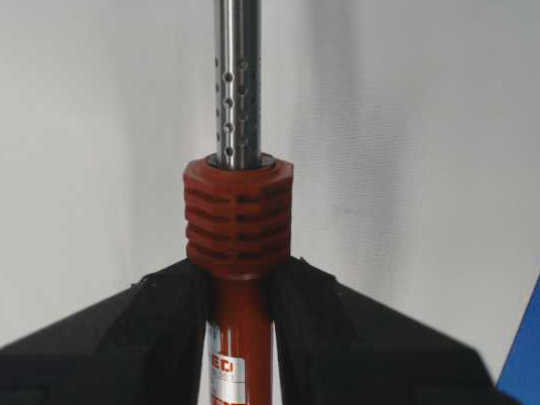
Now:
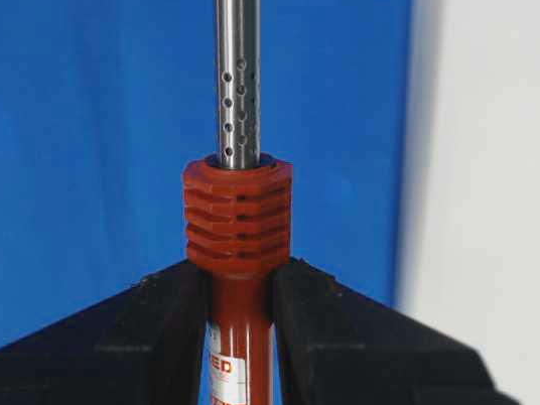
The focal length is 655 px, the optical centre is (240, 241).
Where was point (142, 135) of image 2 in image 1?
out of view
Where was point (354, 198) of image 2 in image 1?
out of view
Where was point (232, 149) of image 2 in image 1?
moved
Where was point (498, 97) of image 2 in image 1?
out of view
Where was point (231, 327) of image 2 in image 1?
moved
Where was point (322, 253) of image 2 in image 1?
out of view
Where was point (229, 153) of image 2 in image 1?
moved
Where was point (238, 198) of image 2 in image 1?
moved
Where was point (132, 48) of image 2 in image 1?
out of view
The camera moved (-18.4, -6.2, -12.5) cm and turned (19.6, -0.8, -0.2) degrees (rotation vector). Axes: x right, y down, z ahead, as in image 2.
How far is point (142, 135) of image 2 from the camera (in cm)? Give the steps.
Same point in image 1: out of view, so can't triangulate
Depth by eye ≈ 25.2 cm
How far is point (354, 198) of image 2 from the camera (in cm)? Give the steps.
Same point in image 1: out of view, so can't triangulate
Depth by eye ≈ 26.7 cm
